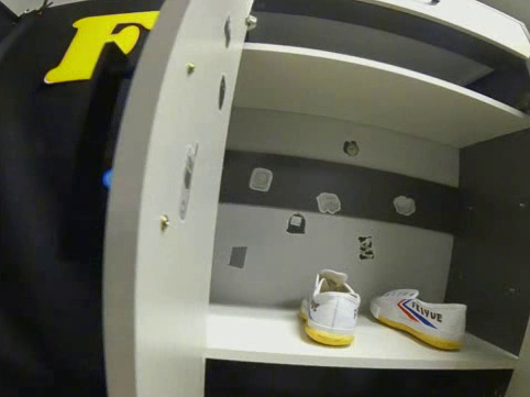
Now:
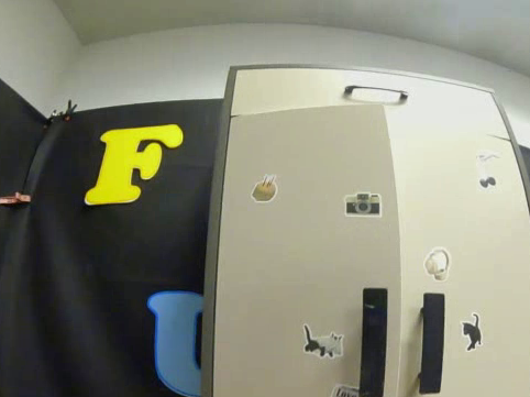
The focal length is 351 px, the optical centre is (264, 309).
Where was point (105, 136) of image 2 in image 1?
[78, 23]
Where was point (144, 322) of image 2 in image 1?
[95, 202]
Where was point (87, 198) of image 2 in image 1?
[47, 77]
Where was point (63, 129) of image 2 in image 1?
[32, 23]
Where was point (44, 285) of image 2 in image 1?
out of view
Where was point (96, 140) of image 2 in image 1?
[67, 27]
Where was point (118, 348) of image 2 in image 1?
[64, 238]
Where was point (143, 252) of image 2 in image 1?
[103, 130]
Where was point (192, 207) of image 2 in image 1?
hidden
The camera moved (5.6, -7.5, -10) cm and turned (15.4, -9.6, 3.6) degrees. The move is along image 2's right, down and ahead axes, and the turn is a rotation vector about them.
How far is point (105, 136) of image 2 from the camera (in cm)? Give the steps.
Same point in image 1: (78, 23)
Lens distortion: too large to triangulate
Depth by eye ≈ 91.9 cm
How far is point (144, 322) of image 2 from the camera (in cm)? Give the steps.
Same point in image 1: (95, 202)
Lens distortion: too large to triangulate
Depth by eye ≈ 87.6 cm
